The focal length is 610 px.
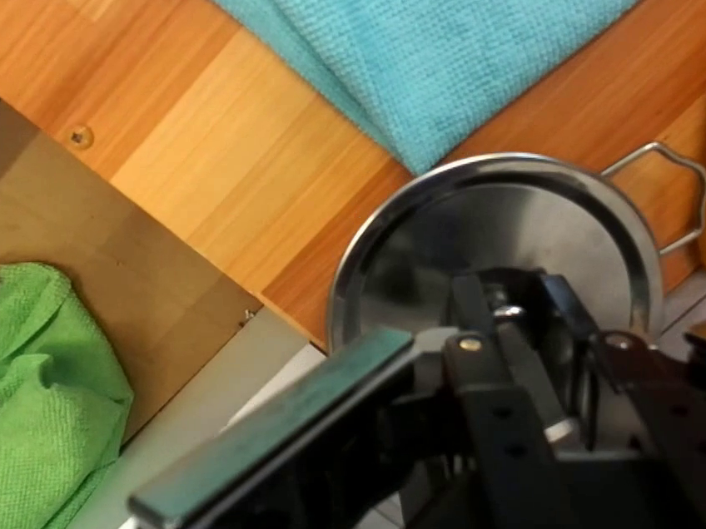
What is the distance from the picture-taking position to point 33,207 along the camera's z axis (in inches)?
11.71

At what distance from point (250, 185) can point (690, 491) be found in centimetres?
15.8

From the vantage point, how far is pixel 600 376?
0.114 meters

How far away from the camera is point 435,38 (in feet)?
0.564

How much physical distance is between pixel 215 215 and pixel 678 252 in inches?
6.51

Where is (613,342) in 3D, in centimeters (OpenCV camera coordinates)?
(5.4, 1.6, 12.3)

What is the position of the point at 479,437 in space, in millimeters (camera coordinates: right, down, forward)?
(18, 25, 88)

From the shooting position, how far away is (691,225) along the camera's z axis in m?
0.210

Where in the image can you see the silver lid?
(548, 226)

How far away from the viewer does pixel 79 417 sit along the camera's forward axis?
11.12 inches

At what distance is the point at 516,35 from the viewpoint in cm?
17.0

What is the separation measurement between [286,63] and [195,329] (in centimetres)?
19.1

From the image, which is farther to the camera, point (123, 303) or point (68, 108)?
point (123, 303)

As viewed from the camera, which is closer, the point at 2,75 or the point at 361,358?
the point at 361,358

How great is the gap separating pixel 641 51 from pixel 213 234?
0.152 meters

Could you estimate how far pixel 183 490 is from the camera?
0.088m

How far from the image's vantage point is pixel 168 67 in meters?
0.190

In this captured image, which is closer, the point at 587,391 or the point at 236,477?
the point at 236,477
